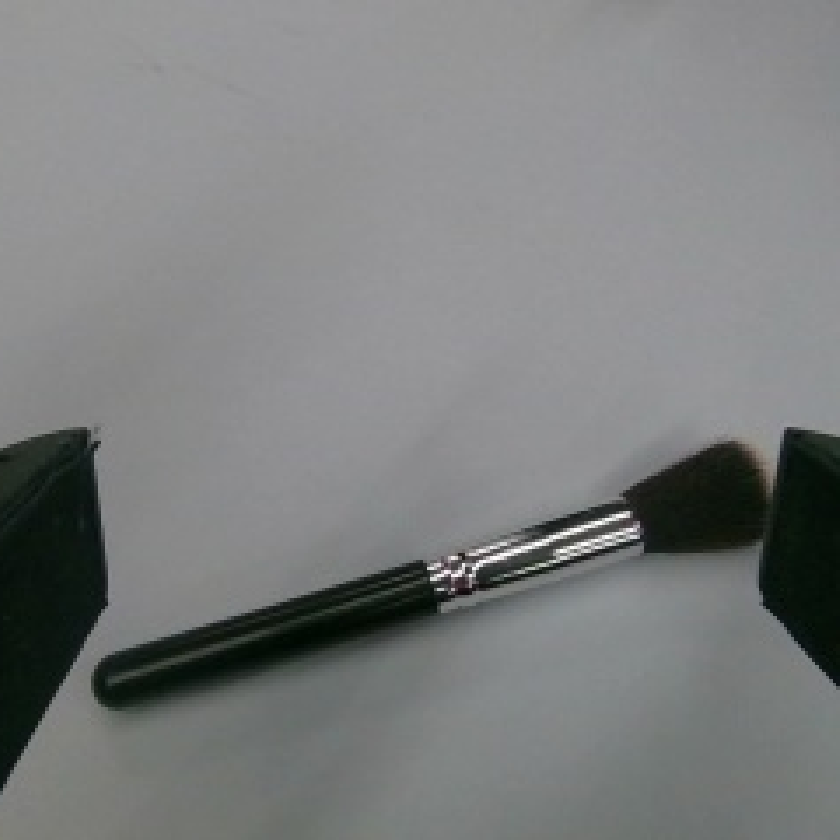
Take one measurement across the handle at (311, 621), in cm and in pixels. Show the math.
Real size ~ 7.2 cm
Opposite edges: (94, 686), (430, 586)
Size in pixels = sqrt((430 - 94)**2 + (686 - 586)**2) = 351 px
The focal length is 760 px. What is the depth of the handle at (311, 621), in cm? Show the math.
Depth = focal length * real size / size in pixels = 760 * 7.2 / 351 = 15.6 cm
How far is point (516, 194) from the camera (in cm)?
21.3
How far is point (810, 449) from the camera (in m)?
0.09
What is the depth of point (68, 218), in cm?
22.3
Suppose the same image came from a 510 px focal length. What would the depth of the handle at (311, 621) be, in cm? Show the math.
Depth = focal length * real size / size in pixels = 510 * 7.2 / 351 = 10.5 cm
